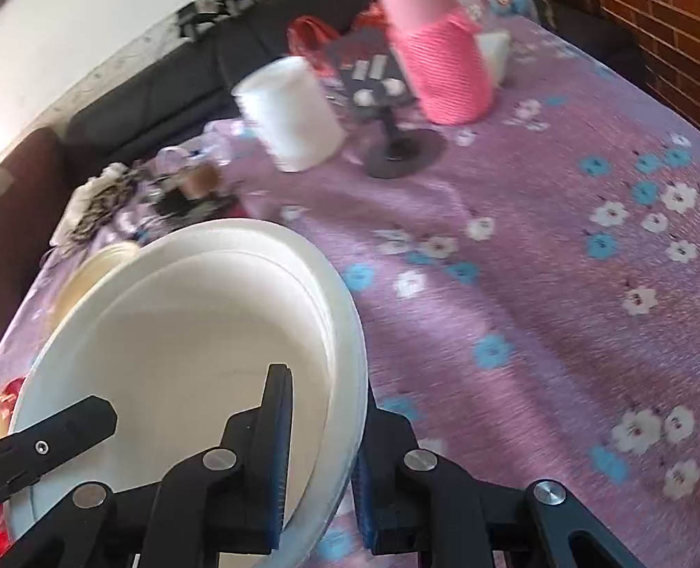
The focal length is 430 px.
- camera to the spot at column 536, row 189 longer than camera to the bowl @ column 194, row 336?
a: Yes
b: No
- a
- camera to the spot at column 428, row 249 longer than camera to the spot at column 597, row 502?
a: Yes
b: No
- a
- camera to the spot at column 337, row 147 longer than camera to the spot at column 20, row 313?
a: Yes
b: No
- b
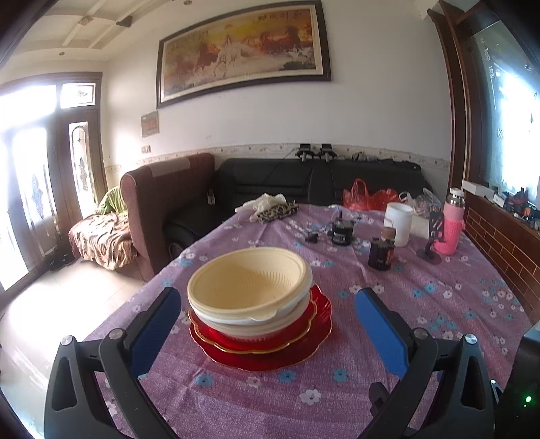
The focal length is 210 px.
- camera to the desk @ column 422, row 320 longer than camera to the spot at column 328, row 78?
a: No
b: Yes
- a
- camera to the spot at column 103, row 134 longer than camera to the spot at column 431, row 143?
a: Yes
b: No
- a
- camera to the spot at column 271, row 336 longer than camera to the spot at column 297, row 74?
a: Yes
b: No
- b
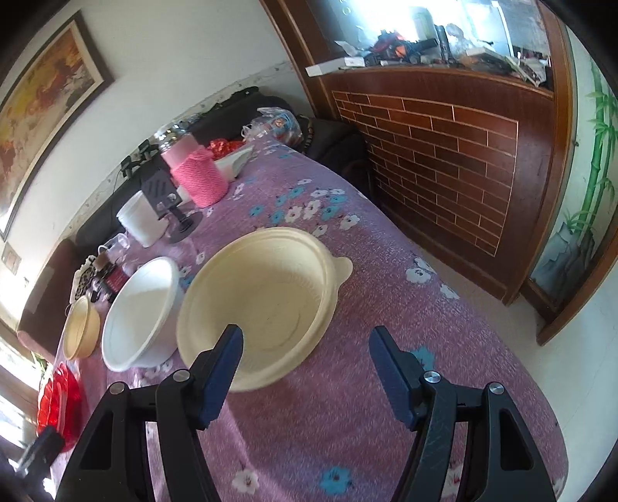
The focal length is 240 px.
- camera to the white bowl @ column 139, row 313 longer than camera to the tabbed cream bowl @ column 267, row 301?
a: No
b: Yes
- b
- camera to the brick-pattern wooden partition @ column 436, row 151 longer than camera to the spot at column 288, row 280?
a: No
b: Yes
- b
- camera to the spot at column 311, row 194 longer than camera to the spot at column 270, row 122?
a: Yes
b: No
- b
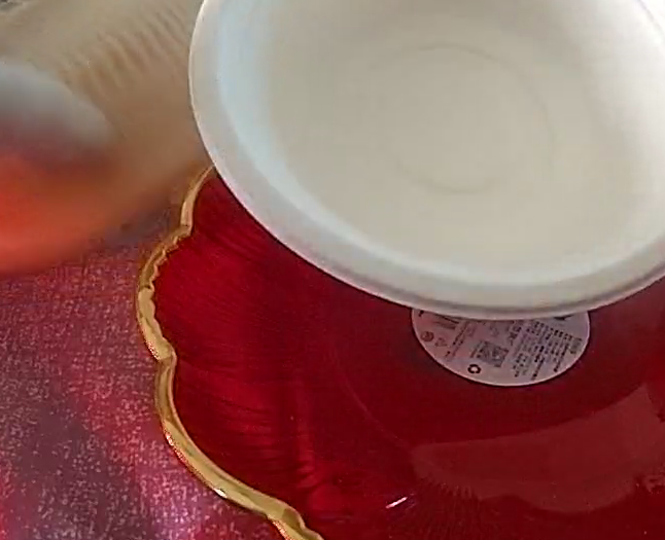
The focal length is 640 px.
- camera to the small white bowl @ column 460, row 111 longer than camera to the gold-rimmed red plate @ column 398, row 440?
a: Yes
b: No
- a
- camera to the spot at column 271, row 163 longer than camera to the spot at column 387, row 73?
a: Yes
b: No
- b
